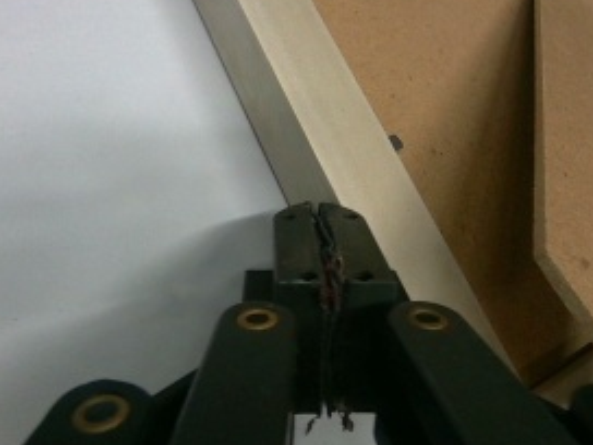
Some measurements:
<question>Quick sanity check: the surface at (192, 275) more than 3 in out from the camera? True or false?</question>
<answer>True</answer>
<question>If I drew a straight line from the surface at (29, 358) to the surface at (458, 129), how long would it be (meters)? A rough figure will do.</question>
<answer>0.13 m</answer>
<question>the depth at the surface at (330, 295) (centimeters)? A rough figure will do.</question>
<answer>8 cm</answer>
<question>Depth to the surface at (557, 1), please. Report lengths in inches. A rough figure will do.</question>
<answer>8 in</answer>
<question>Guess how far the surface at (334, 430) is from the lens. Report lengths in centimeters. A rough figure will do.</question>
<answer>9 cm</answer>
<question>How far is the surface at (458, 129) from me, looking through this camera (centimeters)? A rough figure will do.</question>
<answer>15 cm</answer>
